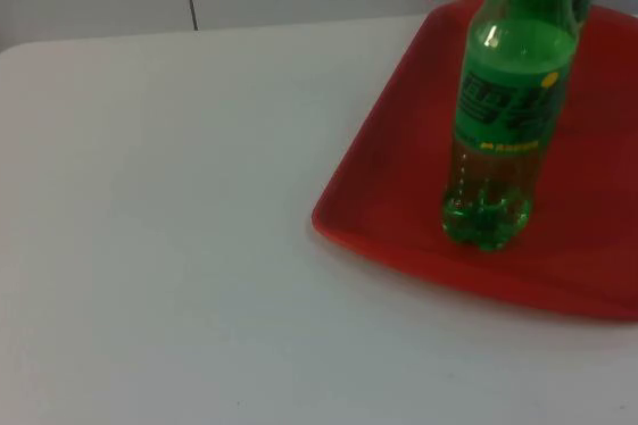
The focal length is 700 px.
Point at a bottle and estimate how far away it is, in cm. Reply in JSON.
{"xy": [521, 40], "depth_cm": 39.4}
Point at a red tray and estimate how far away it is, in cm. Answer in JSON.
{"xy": [581, 260], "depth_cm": 50.6}
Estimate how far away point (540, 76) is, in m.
0.397
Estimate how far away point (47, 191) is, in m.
0.584
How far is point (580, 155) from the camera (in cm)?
57.8
